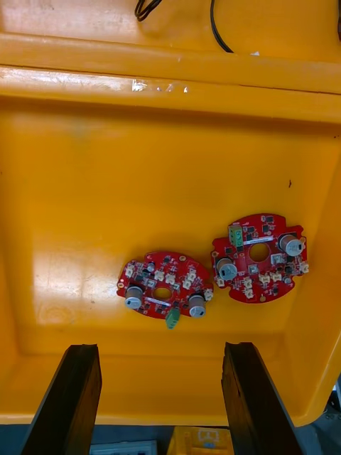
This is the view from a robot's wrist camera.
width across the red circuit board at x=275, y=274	91 mm
